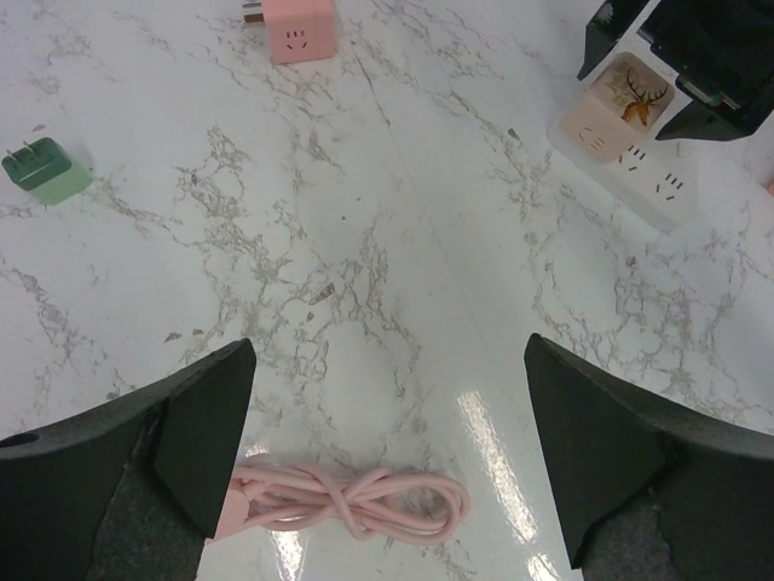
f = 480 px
**Question:** To get the small pink block at (302, 27) sliding toward the green block at (39, 168), which side of it do I hit, left or right, camera view?
**Answer:** right

**Question:** For a loop over y counting up from 0 in top-left-origin pixel coordinates, which is reached first, the green block at (39, 168) or the small pink block at (302, 27)?
**Answer:** the small pink block

**Question:** If the green block at (39, 168) were pushed toward the left edge of the photo, would it get horizontally farther from the small pink block at (302, 27)?
**Answer:** yes

**Question:** Scanning this photo from top to bottom, which do you reach first, the green block at (39, 168) or the small pink block at (302, 27)?
**Answer:** the small pink block

